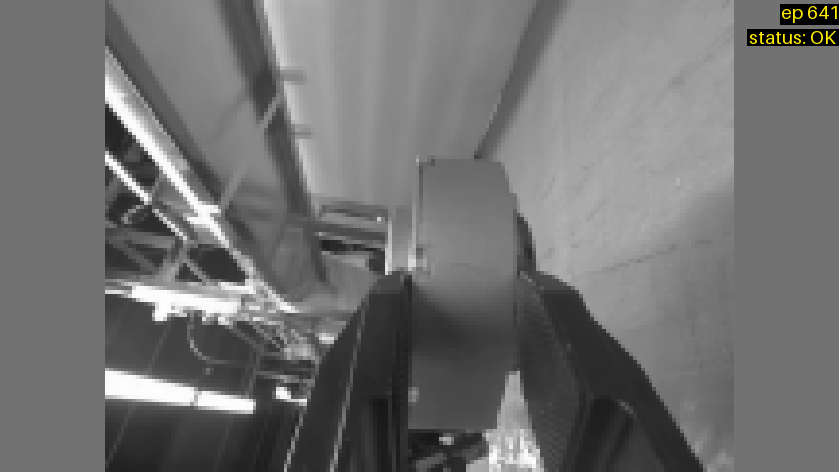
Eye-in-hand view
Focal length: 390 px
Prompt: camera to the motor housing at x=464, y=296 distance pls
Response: Around 90 mm.

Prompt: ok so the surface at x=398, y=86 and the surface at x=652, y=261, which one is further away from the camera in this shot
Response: The surface at x=398, y=86.

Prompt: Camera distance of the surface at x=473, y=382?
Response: Around 94 mm.

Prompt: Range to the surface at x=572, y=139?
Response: Around 325 mm.

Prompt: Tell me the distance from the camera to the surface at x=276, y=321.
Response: Around 1097 mm.

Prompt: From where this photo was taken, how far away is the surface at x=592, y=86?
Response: Around 306 mm.

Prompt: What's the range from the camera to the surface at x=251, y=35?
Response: Around 652 mm.

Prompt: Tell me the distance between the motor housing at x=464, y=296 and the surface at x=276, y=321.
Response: Around 1112 mm.

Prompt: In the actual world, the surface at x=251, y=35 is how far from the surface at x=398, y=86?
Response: Around 286 mm.

